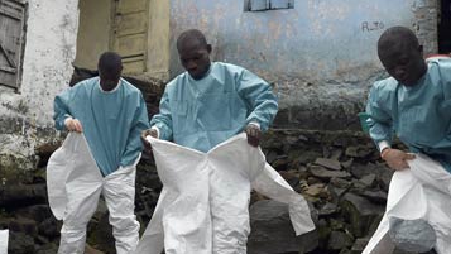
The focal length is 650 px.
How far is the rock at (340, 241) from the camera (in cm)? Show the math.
Edges: (327, 240), (353, 240)
True size ~ 24.0 cm
Size in the image = 353 - 327 = 26 px
Distance = focal length * true size / size in the image = 650 * 24.0 / 26 = 600.0 cm
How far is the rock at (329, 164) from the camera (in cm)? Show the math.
Edges: (313, 161), (341, 167)
True size ~ 33.8 cm
Size in the image = sqrt((341 - 313)**2 + (167 - 161)**2) = 29 px
Distance = focal length * true size / size in the image = 650 * 33.8 / 29 = 757.6 cm
